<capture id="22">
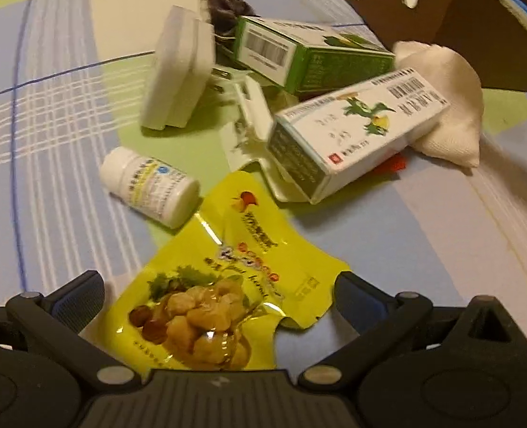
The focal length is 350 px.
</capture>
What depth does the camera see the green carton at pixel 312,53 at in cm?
Roughly 18.0cm.

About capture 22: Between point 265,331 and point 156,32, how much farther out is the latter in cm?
Roughly 12.5cm.

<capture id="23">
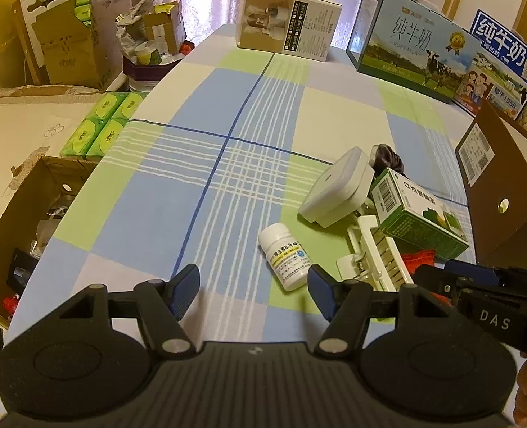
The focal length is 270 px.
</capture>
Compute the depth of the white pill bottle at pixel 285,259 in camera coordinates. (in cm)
Roughly 18.8cm.

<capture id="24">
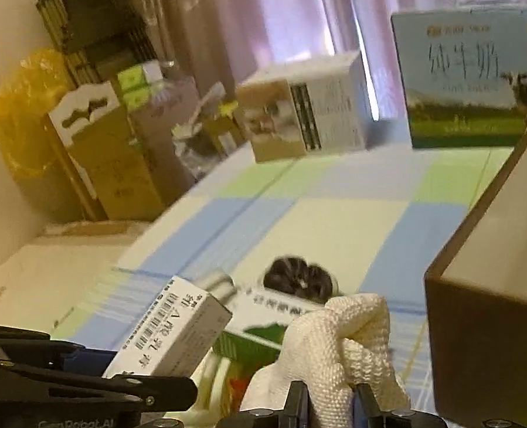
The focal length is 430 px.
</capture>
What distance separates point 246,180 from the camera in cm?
Roughly 67.2cm.

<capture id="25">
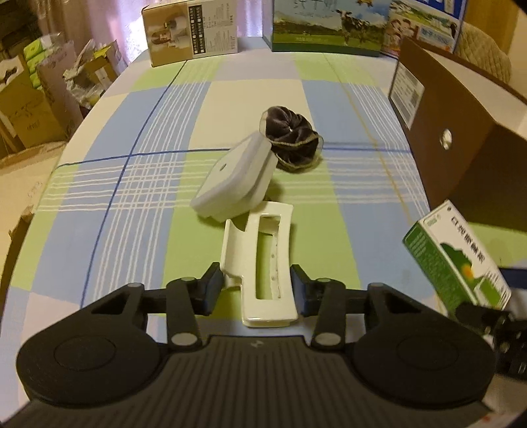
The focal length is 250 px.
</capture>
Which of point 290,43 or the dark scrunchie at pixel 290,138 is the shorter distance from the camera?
The dark scrunchie at pixel 290,138.

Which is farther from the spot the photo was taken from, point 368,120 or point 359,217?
Point 368,120.

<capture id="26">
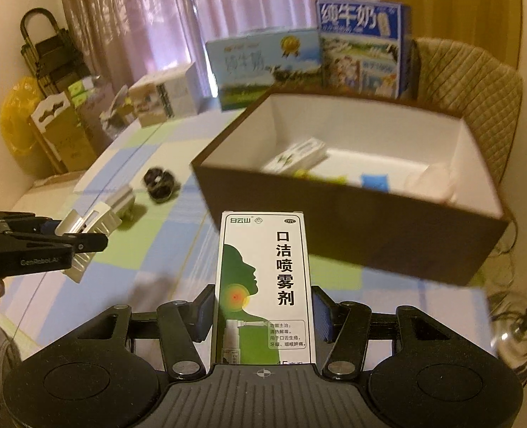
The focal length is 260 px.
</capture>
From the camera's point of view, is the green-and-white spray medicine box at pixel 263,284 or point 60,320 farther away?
Point 60,320.

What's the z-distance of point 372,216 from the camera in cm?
Roughly 23.8cm.

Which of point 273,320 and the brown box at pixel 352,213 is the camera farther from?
The brown box at pixel 352,213.

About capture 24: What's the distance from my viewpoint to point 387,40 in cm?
Roughly 145.9cm.

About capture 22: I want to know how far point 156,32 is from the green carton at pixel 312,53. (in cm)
Roughly 16.1cm.

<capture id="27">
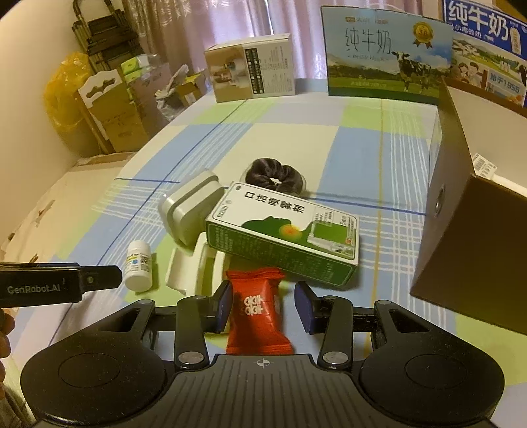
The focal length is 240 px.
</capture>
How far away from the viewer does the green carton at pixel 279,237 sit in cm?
Roughly 17.3cm.

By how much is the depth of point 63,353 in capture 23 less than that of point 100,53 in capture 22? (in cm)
19.7cm.

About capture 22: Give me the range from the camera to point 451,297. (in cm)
Roughly 18.4cm.

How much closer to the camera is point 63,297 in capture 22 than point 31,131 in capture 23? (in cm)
51.4cm.

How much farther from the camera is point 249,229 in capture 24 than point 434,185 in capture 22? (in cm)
31.6cm.

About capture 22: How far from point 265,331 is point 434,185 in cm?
Roughly 15.9cm.

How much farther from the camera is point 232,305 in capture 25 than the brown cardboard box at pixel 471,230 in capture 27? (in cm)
6.0cm.

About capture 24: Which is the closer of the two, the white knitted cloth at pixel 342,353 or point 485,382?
The white knitted cloth at pixel 342,353.

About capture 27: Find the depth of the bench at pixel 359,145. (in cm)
Roughly 31.7cm.

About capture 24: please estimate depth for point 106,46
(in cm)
Roughly 183.1cm.

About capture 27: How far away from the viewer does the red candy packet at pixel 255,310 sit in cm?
Roughly 16.3cm.

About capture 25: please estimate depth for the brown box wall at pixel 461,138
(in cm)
Roughly 15.3cm.

